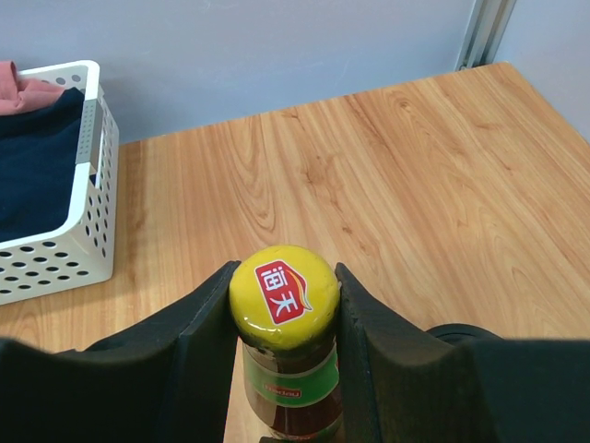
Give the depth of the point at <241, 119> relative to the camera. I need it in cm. 44.4 cm.
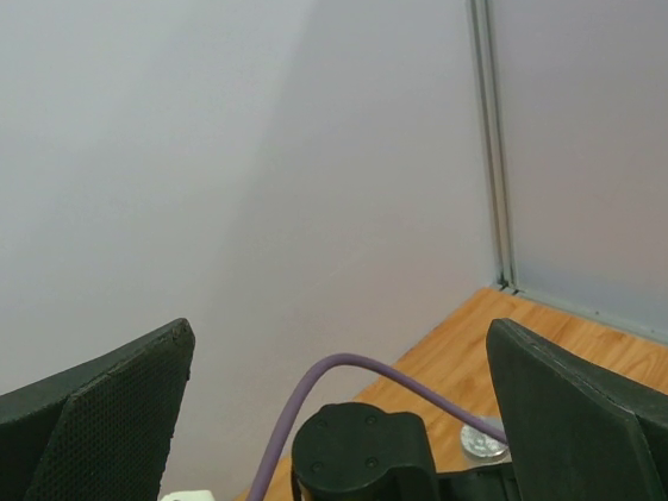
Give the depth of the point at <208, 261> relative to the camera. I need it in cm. 65.1 cm.
